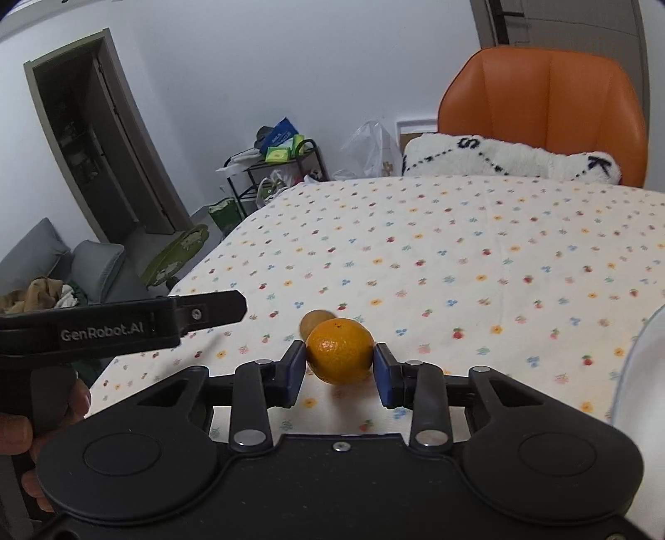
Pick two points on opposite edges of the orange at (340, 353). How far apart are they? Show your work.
Physical size ≈ 3.1 cm
Edge pixels: (340, 318), (340, 384)
Size in the image = 384 − 318 = 66 px
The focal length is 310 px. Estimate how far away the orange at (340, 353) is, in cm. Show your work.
Distance = focal length × physical size / size in the image = 310 × 3.1 / 66 = 14.6 cm
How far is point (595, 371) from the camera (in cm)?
12.9
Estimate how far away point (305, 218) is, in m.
0.365
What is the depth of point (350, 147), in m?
1.393
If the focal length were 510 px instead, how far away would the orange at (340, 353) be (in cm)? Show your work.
Distance = focal length × physical size / size in the image = 510 × 3.1 / 66 = 24.0 cm
